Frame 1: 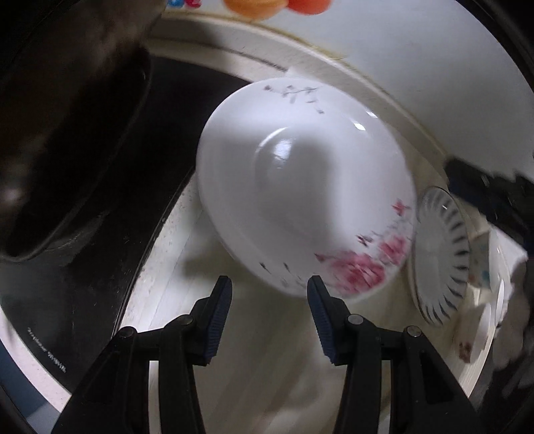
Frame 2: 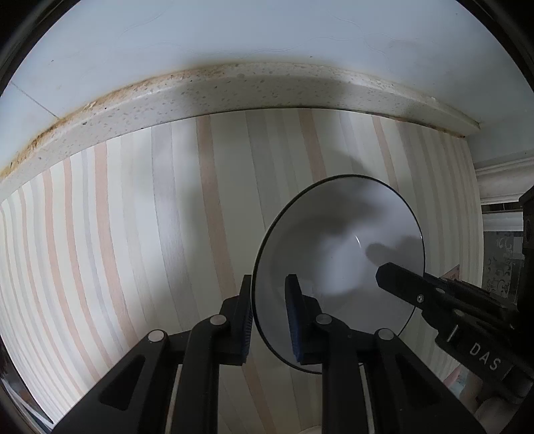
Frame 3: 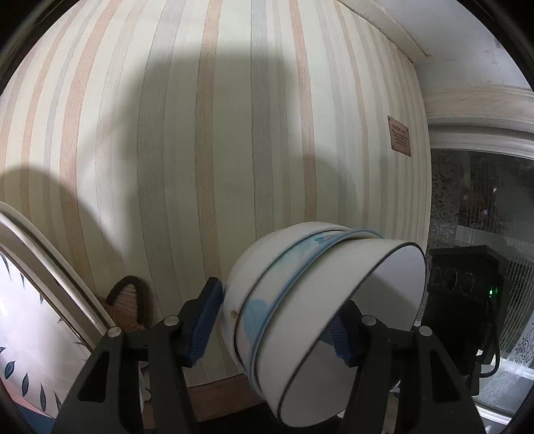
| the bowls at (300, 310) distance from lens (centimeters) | 6.8 |
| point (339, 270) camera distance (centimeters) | 7.0 |
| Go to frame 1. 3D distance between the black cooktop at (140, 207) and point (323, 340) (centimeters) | 16.0 |
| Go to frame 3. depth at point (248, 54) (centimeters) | 11.5 |
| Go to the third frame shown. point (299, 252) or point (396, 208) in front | point (299, 252) |
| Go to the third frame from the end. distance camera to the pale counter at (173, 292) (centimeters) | 14.5 |
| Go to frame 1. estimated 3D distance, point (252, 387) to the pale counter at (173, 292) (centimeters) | 11.3 |
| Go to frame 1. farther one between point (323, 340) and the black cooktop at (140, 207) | black cooktop at (140, 207) |
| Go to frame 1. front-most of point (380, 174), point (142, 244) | point (142, 244) |
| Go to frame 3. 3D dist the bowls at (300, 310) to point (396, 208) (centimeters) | 24.8 |
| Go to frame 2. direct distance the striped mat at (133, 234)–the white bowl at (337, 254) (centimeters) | 14.7 |
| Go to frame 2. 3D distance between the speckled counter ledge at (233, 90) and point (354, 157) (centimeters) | 11.6 |
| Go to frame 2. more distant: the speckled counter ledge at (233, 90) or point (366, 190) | speckled counter ledge at (233, 90) |
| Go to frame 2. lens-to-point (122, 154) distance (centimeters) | 12.3 |
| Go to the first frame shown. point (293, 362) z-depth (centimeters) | 15.6 |
